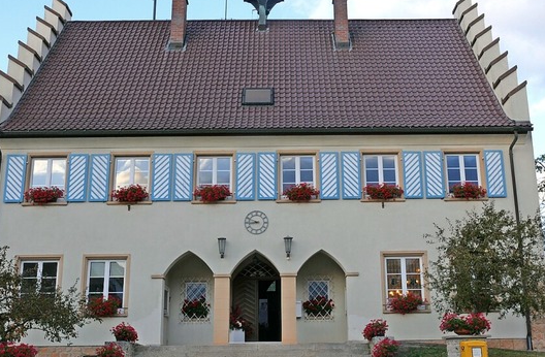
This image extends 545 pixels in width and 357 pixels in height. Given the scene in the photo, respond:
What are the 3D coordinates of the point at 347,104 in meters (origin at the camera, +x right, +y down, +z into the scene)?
(2.28, -2.25, 23.00)

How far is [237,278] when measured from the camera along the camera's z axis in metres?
22.8

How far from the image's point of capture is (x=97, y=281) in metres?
21.0

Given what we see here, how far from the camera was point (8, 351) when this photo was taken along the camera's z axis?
14337mm

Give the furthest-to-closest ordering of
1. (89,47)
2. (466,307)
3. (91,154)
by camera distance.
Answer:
1. (89,47)
2. (91,154)
3. (466,307)

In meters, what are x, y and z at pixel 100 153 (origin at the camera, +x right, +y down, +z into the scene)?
(-5.00, -0.74, 21.86)

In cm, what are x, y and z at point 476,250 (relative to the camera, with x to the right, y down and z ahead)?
(479, 168, 1786)

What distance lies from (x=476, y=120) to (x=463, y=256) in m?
6.07

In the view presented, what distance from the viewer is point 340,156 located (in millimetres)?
21859

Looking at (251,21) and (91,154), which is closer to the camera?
(91,154)

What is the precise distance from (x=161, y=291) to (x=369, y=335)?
19.3ft

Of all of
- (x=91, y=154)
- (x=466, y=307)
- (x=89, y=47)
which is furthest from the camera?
(x=89, y=47)

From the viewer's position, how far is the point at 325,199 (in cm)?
2146

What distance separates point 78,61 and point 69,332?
11.2m

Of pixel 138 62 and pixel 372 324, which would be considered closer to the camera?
pixel 372 324

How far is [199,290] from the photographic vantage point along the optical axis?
2194cm

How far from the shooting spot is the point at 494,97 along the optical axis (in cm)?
2322

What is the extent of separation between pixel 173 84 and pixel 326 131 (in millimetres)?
5456

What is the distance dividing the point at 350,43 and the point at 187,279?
33.0 ft

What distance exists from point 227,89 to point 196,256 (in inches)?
223

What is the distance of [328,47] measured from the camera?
25.9 metres

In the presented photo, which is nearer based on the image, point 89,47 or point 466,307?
point 466,307

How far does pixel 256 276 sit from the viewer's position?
74.7 ft
